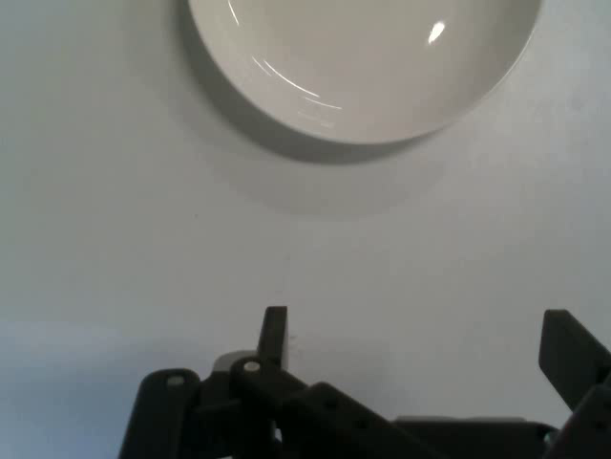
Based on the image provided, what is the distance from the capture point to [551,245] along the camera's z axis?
12.50 inches

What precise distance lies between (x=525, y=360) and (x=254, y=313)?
0.15 m

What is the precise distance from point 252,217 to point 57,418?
15.0 cm

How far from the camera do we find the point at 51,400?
31.4cm

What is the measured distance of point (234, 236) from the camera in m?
0.31

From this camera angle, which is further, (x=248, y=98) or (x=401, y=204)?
(x=401, y=204)

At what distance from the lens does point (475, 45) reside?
303mm

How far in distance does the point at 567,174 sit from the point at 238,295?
0.19 m

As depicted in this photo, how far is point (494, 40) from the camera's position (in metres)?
0.30

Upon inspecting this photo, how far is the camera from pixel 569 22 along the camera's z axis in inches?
12.46

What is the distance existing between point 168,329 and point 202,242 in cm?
5.1

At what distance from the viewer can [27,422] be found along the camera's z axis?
31.4cm

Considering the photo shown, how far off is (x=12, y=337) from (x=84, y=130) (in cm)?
11.8

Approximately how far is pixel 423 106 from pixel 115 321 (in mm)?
199

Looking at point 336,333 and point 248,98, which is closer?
point 248,98

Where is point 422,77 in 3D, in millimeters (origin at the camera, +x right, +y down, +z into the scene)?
(61, -80, 306)

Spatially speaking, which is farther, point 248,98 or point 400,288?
point 400,288

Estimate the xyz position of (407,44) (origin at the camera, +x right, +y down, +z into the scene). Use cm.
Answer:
(5.4, -9.8, 30.8)

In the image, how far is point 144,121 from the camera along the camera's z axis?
31.2cm

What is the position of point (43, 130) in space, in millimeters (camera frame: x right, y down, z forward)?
(-141, -53, 312)

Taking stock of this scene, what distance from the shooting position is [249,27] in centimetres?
30.3
